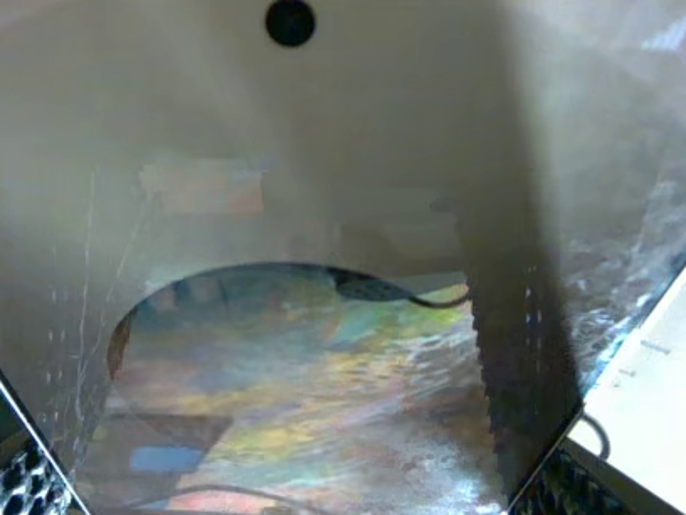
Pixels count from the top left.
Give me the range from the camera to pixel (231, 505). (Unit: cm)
9.1 cm
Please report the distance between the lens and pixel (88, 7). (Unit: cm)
4.2 cm
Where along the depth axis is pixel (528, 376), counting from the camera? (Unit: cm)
7.3 cm
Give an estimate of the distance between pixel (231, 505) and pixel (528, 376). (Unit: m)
0.054 m
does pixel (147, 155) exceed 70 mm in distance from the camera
no
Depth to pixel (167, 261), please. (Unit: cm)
5.9 cm
